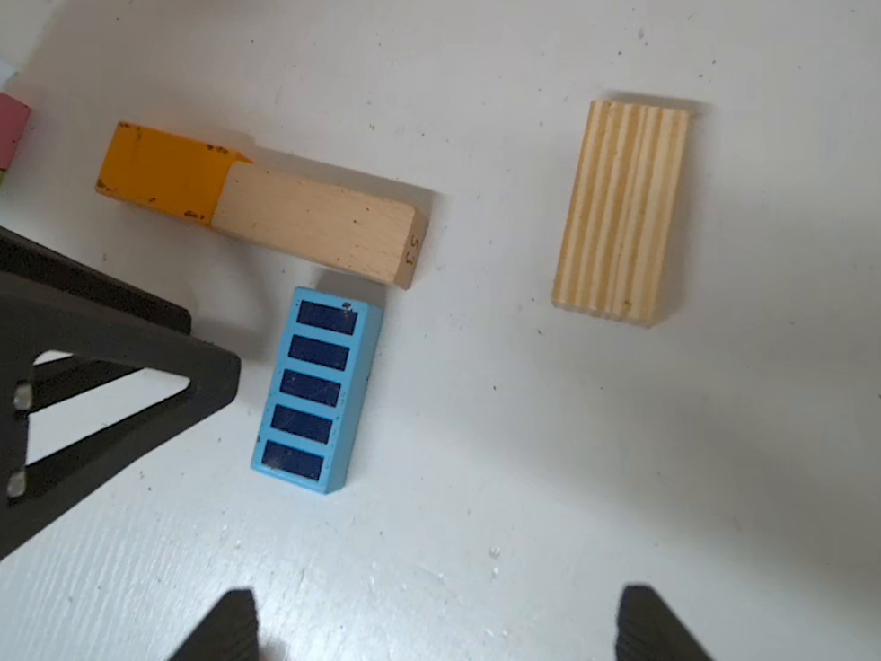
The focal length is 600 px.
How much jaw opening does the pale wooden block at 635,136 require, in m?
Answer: 0.029 meters
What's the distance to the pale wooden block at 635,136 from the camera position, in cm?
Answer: 18.5 centimeters
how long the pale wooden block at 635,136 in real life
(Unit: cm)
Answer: 6.2 centimeters
